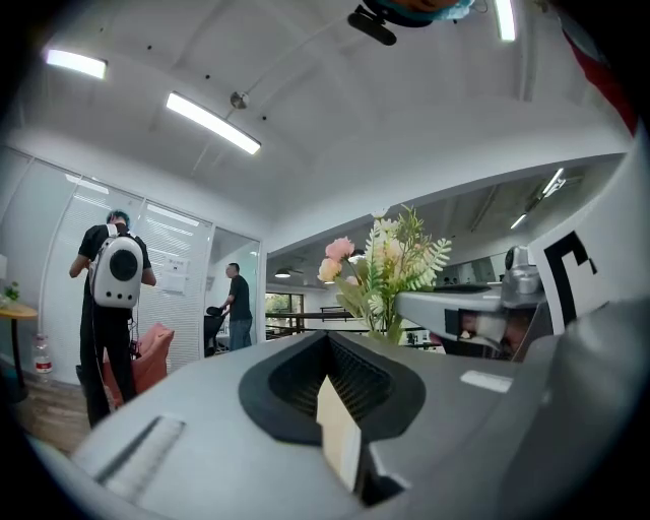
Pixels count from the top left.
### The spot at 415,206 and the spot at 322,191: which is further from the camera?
The spot at 322,191.

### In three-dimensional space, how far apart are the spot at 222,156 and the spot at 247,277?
Approximately 2.22 m.

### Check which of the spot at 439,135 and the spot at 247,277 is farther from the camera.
The spot at 247,277.

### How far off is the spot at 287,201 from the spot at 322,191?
Approximately 0.88 m.

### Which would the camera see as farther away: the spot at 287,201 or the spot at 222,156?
The spot at 287,201.

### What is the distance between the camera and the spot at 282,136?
Approximately 2.12 m.

